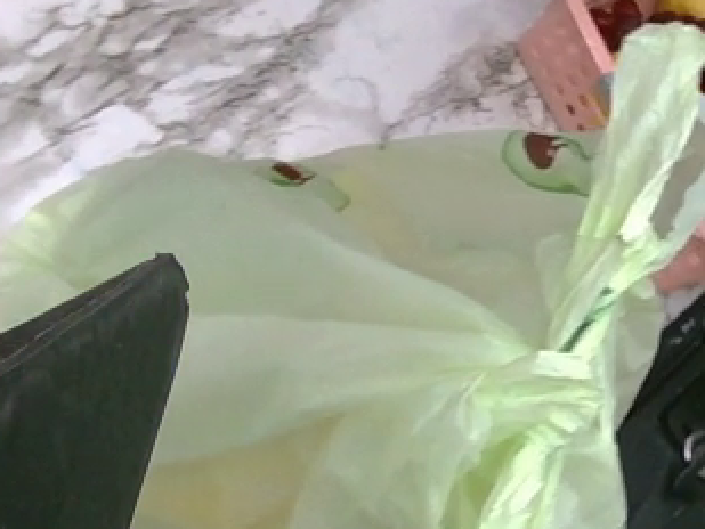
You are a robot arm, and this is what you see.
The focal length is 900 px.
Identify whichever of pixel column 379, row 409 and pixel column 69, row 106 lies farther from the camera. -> pixel column 69, row 106
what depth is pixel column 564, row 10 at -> approx. 0.506 metres
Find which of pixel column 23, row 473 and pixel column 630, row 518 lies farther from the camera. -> pixel column 630, row 518
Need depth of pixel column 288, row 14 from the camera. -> approx. 0.523 metres
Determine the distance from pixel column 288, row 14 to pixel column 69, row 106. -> approx. 0.135 metres
